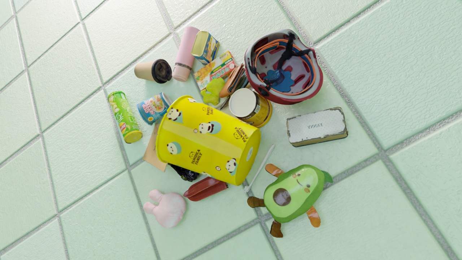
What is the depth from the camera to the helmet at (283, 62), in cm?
101.0
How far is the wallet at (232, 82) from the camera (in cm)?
108.0
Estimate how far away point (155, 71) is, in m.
1.23
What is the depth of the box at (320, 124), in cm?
97.8
